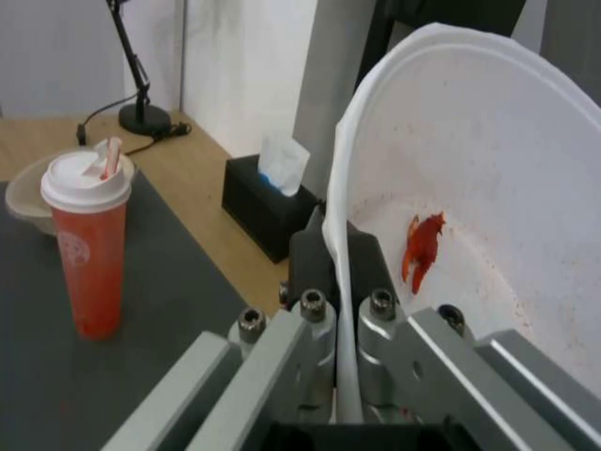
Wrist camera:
Prompt: Point to a bowl.
Response: <501, 188>

Prompt: Find the distance between point <169, 292> and the camera. In inches, please. Roughly is fine.
Response: Point <169, 292> sits about 21 in away.

Prompt: Where in the image can you see a red scrap?
Response: <422, 247>

